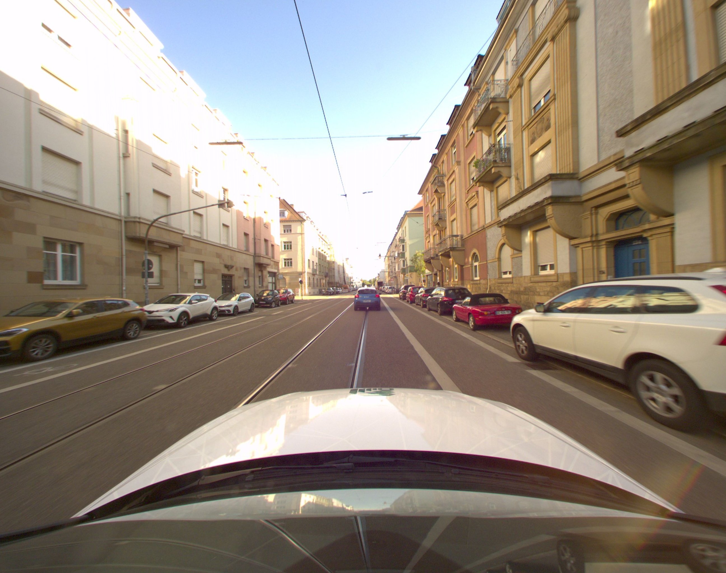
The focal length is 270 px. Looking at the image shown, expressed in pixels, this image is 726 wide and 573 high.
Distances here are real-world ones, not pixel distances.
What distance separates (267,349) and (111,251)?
12263 millimetres

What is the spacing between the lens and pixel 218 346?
24.3 ft

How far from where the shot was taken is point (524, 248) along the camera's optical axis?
12.7 metres

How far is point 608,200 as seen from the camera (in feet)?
27.8

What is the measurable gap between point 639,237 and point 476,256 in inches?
455

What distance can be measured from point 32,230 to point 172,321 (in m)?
5.62

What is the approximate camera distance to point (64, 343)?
758cm

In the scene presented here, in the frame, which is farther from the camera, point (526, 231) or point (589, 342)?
point (526, 231)

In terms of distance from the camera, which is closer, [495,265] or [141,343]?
[141,343]

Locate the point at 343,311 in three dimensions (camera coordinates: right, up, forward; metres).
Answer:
(-1.52, -1.65, 16.91)

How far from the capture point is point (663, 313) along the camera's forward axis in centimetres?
308

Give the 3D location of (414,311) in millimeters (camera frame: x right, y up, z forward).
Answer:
(2870, -1596, 16675)

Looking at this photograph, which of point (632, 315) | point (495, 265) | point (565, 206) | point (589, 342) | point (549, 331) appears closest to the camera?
point (632, 315)

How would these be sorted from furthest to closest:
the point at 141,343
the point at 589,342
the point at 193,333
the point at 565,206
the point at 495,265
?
the point at 495,265 → the point at 193,333 → the point at 565,206 → the point at 141,343 → the point at 589,342

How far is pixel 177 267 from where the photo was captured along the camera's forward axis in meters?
17.6

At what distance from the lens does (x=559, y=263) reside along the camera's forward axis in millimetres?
10339

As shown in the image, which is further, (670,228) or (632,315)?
(670,228)

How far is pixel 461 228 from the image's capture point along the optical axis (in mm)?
21493

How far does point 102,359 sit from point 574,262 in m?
14.4

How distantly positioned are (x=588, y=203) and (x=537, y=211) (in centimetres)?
166

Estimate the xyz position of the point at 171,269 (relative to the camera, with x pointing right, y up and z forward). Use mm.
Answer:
(-12417, 942, 17161)

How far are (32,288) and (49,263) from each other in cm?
163

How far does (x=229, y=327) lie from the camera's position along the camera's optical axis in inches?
459
